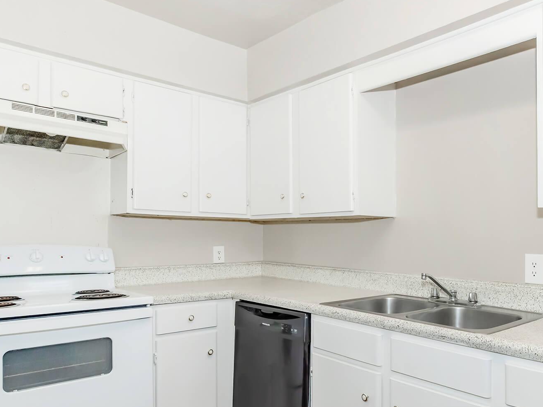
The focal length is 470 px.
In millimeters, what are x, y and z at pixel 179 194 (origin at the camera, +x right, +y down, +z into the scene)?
(-531, -43, 2957)

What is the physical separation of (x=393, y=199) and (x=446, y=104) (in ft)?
1.91

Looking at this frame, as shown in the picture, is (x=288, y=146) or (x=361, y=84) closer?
(x=361, y=84)

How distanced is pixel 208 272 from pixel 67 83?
4.64ft

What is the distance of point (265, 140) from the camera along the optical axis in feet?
10.2

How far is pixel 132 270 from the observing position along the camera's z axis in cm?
305

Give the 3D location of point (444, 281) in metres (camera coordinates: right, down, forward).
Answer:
(0.87, 0.39, 2.24)

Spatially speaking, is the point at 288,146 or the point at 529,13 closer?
the point at 529,13

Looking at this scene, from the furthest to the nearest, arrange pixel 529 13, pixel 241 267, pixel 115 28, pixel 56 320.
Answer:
pixel 241 267 > pixel 115 28 > pixel 56 320 > pixel 529 13

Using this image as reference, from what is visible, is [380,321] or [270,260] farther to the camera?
[270,260]

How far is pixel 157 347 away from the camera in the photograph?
2483mm

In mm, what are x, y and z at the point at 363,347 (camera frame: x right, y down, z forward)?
(382, 598, 1855)

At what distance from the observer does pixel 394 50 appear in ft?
7.47

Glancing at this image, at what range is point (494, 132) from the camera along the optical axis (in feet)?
6.81

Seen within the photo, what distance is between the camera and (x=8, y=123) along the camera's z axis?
2.39 metres

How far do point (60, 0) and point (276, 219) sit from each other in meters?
1.61

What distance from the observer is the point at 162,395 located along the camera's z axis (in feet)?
8.13

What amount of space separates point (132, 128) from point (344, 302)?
1554 millimetres

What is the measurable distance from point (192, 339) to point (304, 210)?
3.12ft

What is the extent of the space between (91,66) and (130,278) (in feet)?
4.02

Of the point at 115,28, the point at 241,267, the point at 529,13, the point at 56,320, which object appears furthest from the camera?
the point at 241,267

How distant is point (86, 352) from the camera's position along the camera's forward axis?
7.38 feet

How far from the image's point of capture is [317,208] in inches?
105
